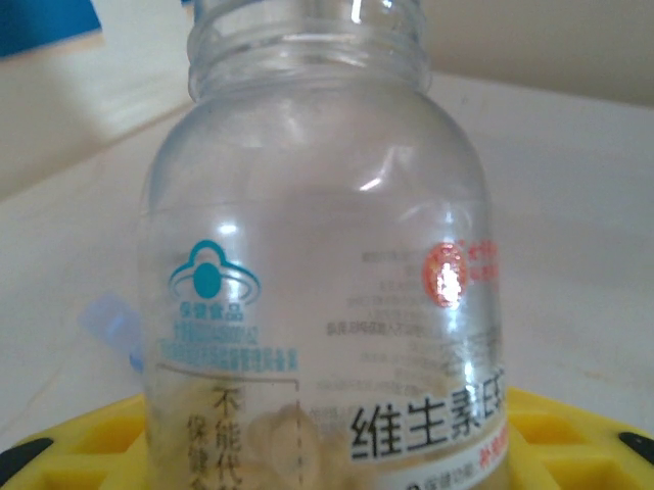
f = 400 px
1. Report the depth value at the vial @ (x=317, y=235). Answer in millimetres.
About 55 mm from the camera.
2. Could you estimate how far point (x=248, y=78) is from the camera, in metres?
Somewhere near 0.068 m.
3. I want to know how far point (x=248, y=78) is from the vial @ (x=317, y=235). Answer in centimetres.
I get 3.2 cm.
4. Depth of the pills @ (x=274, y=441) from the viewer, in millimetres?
Somewhere near 52 mm.
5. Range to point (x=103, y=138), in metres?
Close to 0.539 m.
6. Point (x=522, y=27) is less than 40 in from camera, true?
Yes.
